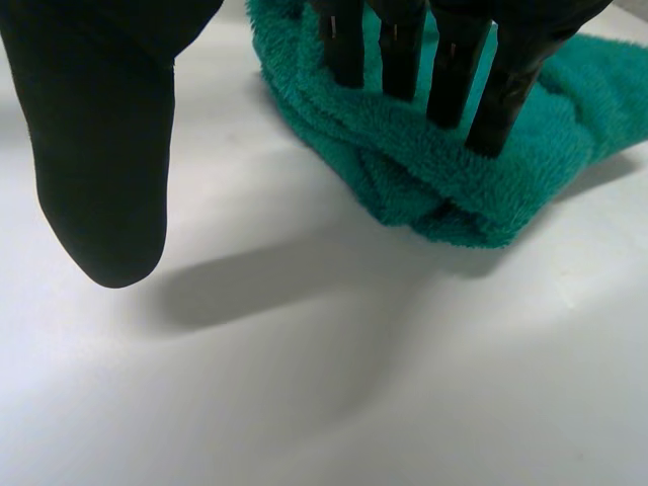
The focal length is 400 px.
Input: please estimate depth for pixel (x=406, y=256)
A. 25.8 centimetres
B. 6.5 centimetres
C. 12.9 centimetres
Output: A
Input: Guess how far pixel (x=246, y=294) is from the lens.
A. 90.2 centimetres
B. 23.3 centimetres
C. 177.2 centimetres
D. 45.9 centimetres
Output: B
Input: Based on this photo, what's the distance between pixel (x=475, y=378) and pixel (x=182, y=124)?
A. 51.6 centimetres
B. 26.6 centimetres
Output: B
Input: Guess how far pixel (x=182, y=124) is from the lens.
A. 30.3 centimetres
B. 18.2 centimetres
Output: A
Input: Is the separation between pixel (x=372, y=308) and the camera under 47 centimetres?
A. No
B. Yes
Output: B
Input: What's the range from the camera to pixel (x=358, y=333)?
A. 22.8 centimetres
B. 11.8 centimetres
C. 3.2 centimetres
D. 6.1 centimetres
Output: A
